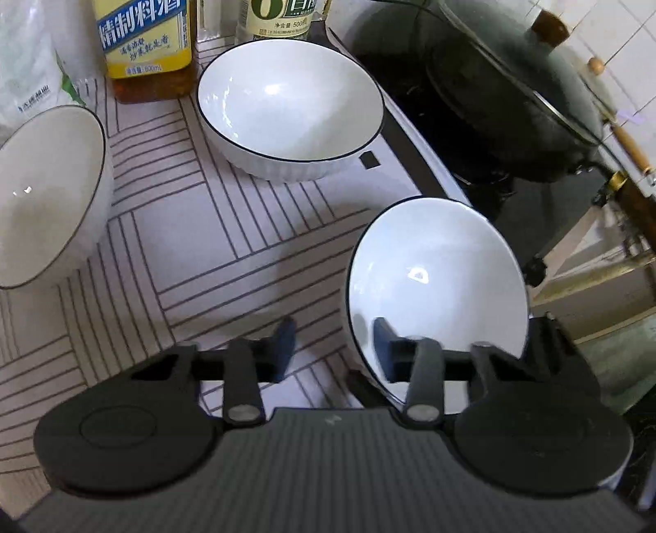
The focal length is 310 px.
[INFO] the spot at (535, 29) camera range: 20.3 cm
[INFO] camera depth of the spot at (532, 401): 5.6 cm
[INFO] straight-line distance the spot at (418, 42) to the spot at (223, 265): 29.7 cm
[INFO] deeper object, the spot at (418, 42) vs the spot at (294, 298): The spot at (418, 42)
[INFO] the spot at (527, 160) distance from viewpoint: 25.4 cm
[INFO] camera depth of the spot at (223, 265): 19.4 cm
